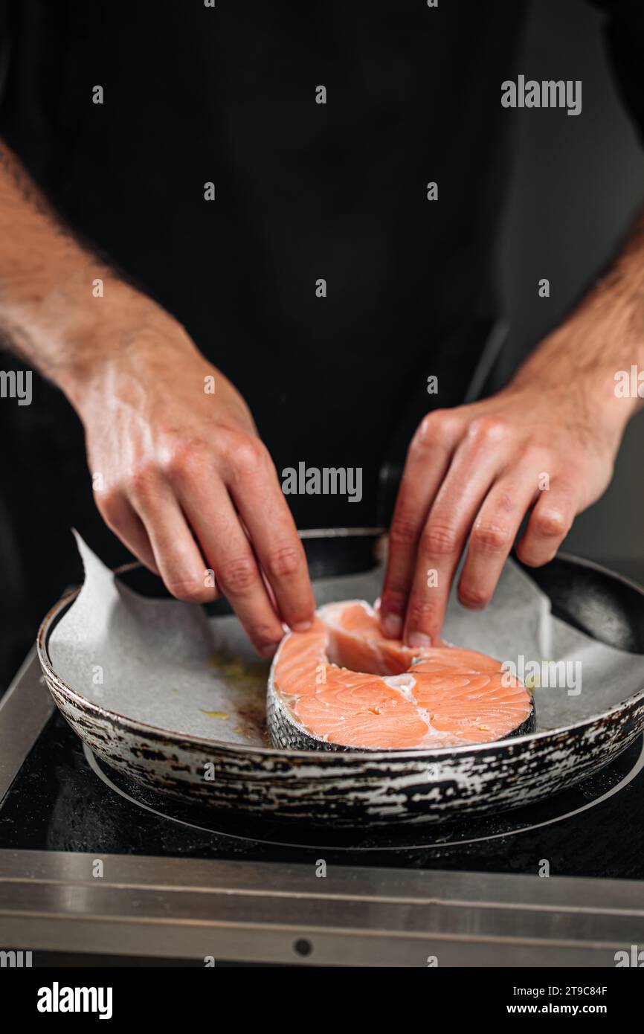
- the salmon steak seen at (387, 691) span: 12.0 cm
